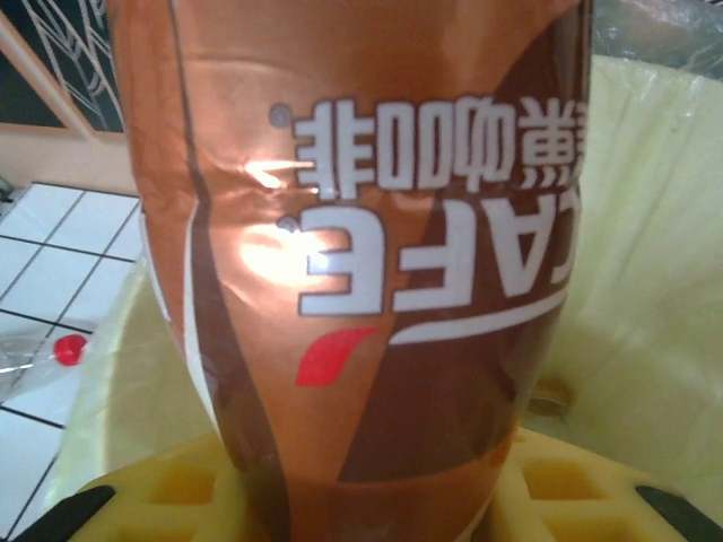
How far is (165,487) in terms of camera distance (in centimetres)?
6.8

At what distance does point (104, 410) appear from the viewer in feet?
0.427

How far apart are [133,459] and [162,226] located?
104 mm

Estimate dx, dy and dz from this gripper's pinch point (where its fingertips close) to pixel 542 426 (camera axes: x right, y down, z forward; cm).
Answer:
(14.4, 8.7, 26.4)

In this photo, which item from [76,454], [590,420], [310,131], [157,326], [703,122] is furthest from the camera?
[590,420]

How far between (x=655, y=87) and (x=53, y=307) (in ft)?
2.029

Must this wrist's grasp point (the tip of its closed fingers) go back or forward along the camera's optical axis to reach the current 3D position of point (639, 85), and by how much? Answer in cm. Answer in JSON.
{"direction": "forward", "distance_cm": 9.2}

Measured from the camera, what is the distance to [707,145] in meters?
0.182

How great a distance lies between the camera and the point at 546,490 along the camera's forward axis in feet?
0.228

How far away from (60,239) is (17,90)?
187 mm

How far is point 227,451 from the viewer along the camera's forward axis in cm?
6.7

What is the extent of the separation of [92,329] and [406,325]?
0.561 m

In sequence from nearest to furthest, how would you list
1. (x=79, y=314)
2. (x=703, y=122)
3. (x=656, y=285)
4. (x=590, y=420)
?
(x=703, y=122)
(x=656, y=285)
(x=590, y=420)
(x=79, y=314)

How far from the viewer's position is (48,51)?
1.445ft

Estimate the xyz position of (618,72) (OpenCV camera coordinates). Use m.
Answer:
(0.109, -0.086, 0.186)

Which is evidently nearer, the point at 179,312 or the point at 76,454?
the point at 179,312

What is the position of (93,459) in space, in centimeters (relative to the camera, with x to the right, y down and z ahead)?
(-7.4, 5.1, 12.2)

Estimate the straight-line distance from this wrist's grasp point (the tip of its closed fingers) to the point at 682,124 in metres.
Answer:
0.188

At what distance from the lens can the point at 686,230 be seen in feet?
0.685

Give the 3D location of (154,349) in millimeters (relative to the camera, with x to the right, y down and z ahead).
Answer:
(-71, 25, 153)

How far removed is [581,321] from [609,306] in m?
0.028

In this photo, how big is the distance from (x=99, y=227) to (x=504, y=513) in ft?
2.169

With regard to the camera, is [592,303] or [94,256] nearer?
[592,303]

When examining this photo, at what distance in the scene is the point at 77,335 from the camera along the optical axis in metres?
0.463

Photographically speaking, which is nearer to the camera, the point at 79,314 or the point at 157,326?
the point at 157,326

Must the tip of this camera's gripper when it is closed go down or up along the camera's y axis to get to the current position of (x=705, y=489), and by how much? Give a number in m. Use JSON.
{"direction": "down", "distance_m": 0.068}

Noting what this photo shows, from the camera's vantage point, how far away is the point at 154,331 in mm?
155
